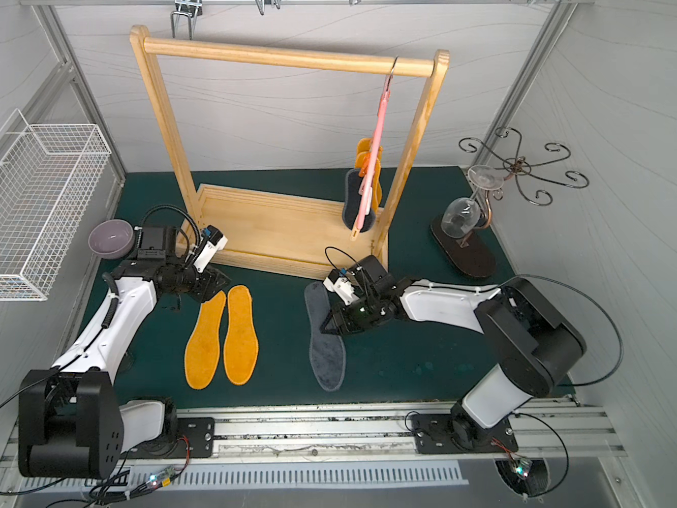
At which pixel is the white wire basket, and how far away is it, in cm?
(35, 209), 72.6 cm
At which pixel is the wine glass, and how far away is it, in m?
(460, 218), 0.870 m
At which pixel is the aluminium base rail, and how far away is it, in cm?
(345, 437), 76.6 cm
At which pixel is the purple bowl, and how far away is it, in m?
(110, 239), 1.025 m
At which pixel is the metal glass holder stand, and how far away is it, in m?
(473, 254), 1.026 m
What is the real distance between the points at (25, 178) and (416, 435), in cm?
95.4
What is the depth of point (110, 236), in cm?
102.9
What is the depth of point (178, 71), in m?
0.988
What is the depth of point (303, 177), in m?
1.222
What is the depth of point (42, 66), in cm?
86.8
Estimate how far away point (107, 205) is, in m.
1.192
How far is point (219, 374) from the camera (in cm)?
83.5
